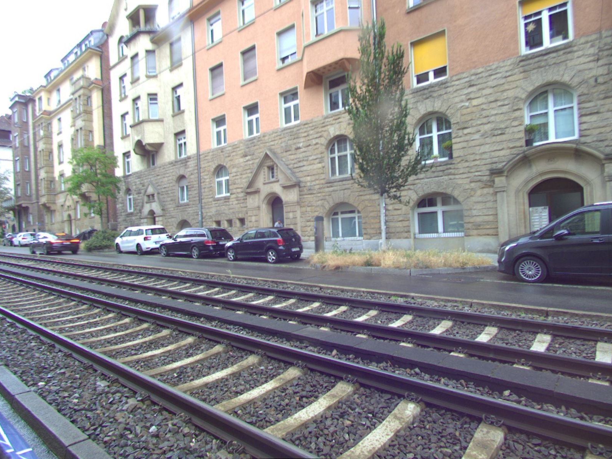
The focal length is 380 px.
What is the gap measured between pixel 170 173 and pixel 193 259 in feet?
39.3

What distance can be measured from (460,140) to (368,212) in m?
4.88

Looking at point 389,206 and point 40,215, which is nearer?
point 389,206

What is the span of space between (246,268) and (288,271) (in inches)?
77.4

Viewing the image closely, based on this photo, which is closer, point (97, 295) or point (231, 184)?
point (97, 295)

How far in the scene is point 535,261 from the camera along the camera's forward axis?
31.1ft

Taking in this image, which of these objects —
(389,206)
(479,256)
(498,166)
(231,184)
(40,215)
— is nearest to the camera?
(479,256)

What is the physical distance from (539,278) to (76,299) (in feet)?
36.0

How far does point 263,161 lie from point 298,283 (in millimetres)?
13580

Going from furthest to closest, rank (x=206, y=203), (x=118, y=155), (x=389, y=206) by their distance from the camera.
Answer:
(x=118, y=155) → (x=206, y=203) → (x=389, y=206)

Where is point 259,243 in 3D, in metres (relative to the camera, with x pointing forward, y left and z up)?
(15.95, 1.95, -0.57)

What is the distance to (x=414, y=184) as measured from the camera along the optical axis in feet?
53.5

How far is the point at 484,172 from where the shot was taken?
47.7ft

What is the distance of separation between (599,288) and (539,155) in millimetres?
6276

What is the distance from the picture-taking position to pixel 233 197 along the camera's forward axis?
23798mm

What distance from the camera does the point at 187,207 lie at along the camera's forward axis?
88.9 feet

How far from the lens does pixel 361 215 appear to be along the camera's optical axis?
18.6 m

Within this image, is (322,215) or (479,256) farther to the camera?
(322,215)

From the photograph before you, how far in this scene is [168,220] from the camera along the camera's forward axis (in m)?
28.7

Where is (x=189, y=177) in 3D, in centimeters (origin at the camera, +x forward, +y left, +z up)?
(2686, 828, 357)

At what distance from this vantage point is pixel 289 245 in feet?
51.4

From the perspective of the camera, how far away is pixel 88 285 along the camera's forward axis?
10.00m

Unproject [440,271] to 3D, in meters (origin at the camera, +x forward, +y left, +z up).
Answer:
(11.52, -4.02, -1.21)
